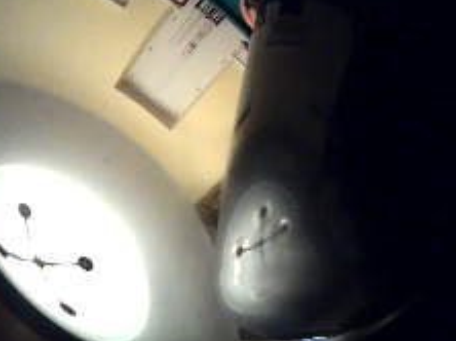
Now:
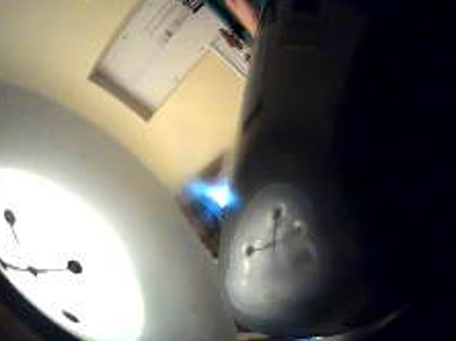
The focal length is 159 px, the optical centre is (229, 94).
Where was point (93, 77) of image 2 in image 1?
[119, 85]
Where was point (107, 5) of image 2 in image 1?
[133, 18]
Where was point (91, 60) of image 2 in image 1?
[117, 70]
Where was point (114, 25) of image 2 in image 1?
[139, 37]
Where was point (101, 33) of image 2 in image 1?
[127, 45]
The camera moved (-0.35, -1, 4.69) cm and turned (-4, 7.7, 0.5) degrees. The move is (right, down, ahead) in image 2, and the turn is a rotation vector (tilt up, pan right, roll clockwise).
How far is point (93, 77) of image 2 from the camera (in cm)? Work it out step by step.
Same point in image 1: (119, 85)
Lens distortion: too large to triangulate
Depth by eye ≈ 239.5 cm
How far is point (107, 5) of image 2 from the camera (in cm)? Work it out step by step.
Same point in image 1: (133, 18)
Lens distortion: too large to triangulate
Depth by eye ≈ 184.4 cm
